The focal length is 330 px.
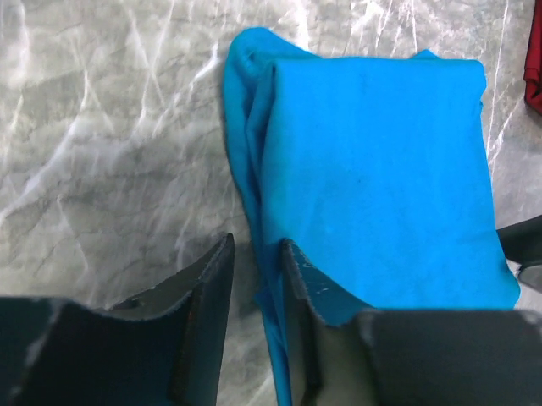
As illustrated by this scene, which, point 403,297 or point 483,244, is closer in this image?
point 403,297

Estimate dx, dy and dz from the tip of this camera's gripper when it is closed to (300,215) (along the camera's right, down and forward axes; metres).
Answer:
(0.020, -0.013, 0.003)

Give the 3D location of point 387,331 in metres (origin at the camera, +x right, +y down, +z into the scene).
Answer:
(0.011, 0.012, 0.032)

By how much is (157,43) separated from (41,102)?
0.157 ft

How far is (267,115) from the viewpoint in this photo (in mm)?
144

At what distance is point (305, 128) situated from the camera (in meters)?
0.147

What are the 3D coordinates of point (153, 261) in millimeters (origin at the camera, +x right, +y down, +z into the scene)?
(-47, 23, 134)

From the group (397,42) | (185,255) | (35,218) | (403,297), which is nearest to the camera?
(35,218)

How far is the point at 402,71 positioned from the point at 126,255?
171 mm

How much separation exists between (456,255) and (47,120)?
241mm

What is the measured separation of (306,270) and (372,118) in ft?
0.353

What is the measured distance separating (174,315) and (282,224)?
8.8 centimetres

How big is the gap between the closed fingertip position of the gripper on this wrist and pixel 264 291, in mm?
29

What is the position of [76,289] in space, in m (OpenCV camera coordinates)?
(-0.070, 0.030, 0.118)

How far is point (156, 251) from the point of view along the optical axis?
135mm

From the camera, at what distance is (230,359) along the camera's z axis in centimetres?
15.9

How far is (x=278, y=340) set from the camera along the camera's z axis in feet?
0.546

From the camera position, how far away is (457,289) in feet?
0.729

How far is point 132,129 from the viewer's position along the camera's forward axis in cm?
12.6

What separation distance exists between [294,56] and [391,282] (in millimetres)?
137

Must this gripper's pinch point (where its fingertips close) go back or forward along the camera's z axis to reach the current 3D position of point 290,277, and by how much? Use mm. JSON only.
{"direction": "back", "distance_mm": 51}

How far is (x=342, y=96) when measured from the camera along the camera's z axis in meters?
0.160

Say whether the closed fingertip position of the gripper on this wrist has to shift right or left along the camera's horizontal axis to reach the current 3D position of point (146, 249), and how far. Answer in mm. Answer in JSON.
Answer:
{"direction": "left", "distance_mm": 43}

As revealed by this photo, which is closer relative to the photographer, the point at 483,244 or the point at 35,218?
the point at 35,218

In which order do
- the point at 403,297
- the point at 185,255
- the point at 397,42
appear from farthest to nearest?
1. the point at 397,42
2. the point at 403,297
3. the point at 185,255

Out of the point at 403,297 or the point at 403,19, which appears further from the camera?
the point at 403,19

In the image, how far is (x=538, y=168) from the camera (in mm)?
407
